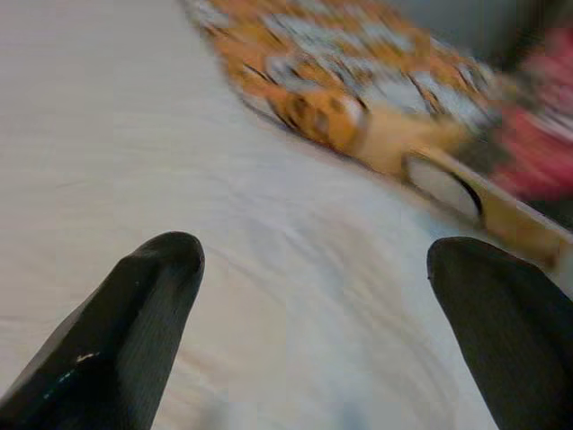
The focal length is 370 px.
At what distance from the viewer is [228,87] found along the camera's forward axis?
52.0cm

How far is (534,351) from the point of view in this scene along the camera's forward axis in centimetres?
6.3

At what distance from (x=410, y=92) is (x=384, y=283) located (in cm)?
44.3

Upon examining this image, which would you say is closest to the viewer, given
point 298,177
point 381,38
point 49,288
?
point 49,288

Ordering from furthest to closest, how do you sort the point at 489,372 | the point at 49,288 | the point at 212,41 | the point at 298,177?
the point at 212,41, the point at 298,177, the point at 49,288, the point at 489,372

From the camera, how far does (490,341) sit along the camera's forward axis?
0.08m

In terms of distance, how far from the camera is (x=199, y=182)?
0.36 metres

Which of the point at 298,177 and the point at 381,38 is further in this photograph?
the point at 381,38

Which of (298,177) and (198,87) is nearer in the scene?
(298,177)

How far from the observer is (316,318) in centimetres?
27.2

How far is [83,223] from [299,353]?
0.635 feet

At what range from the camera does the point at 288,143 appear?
1.452 ft

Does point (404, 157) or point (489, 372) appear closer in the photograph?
point (489, 372)

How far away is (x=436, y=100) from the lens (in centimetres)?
62.9

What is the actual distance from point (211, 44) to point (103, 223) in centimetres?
44.7

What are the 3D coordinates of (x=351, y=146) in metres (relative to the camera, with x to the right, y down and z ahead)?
(0.077, -0.081, 0.439)

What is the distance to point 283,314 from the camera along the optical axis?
0.27 m

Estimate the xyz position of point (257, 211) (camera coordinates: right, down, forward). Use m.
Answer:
(-0.027, -0.003, 0.344)

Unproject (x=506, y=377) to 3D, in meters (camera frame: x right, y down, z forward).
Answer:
(0.043, 0.032, 0.071)

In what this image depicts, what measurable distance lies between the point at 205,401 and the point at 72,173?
23.4 centimetres

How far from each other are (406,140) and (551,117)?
155mm

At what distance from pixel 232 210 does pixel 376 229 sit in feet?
0.46

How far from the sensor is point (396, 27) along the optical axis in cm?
96.8
